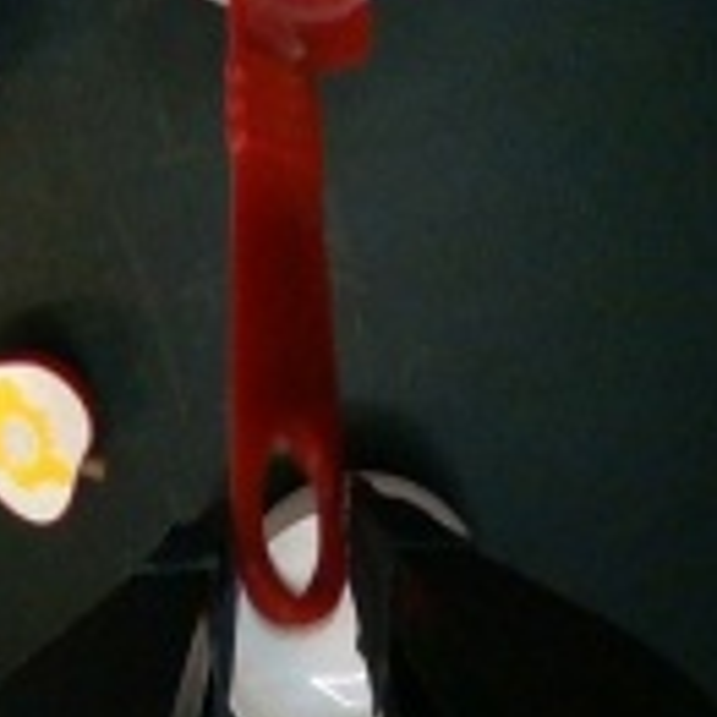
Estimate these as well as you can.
Is it the spot at (446, 106) or the spot at (659, 435) that's farther from the camera? Answer: the spot at (659, 435)
I want to know how far the spot at (380, 243) is from the spot at (440, 500). Answer: 0.093 metres
How far does the spot at (637, 95) sit from the spot at (593, 292)? Answer: 0.058 metres
Camera-to-spot at (440, 500) range? Answer: 0.376 metres
From where this photo was taken, how far away is the spot at (528, 407)? Answer: 0.367 metres
How far apart are the spot at (528, 407) and the spot at (446, 106) in real space, point to point? Answer: 0.103 metres
Tell me the distance from the viewpoint to the spot at (380, 243). Answer: 0.335 metres
For this image, is the spot at (593, 292) less than 0.2 metres away from the camera? Answer: no
